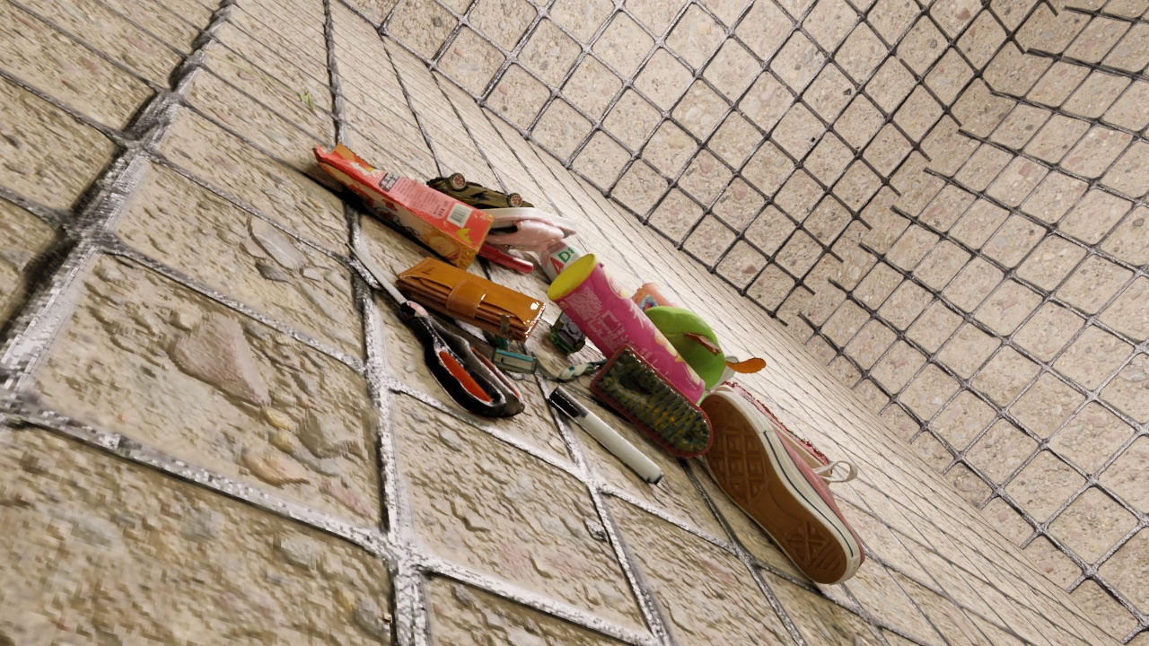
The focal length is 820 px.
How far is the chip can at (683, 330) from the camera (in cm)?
138.0
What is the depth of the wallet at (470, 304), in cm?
78.4
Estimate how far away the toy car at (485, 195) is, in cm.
116.1
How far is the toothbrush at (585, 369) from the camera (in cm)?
93.0
